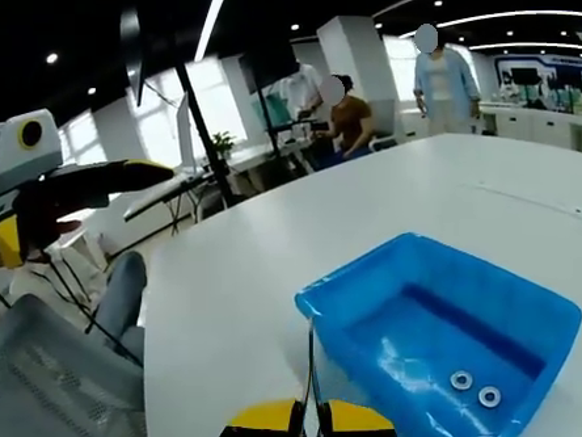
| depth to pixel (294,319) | 247 mm |
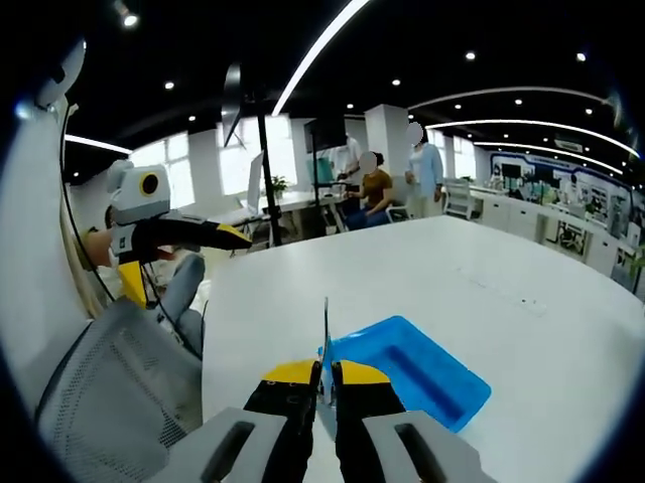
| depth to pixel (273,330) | 336 mm |
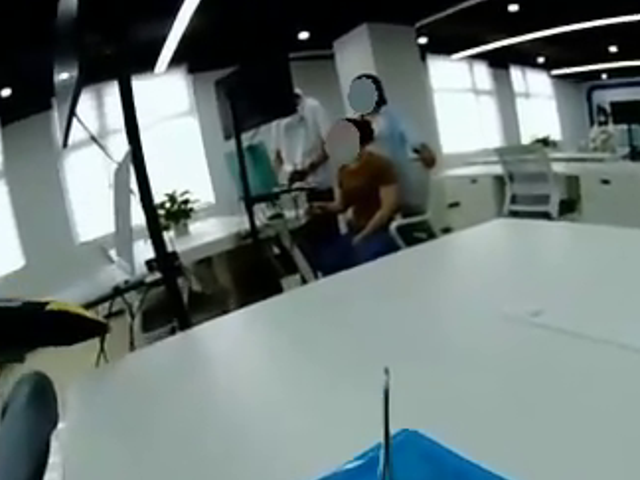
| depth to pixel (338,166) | 2398 mm |
